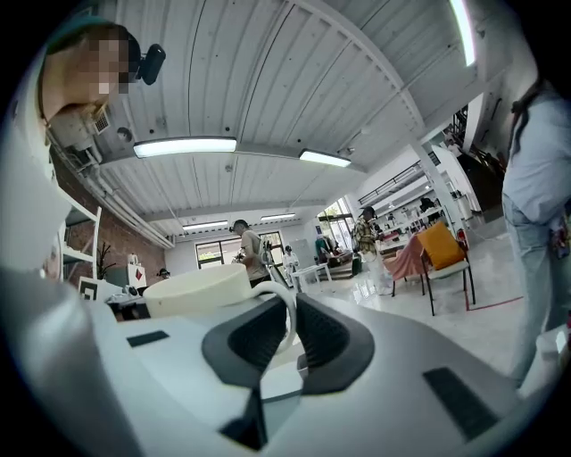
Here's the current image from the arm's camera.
[request] Find out if pixel [383, 303] is farther than 3 m from the camera
(yes/no)
[reply] No
[request] Find out if pixel [310, 189] is farther than 3 m from the camera
(yes/no)
[reply] Yes
[request] Find out if pixel [244, 207] is farther than 7 m from the camera
(yes/no)
[reply] No
[request] Find out if pixel [289, 236] is farther than 10 m from the camera
(yes/no)
[reply] No
[request] Find out if pixel [407, 266] is farther than 0.8 m from the camera
(yes/no)
[reply] Yes
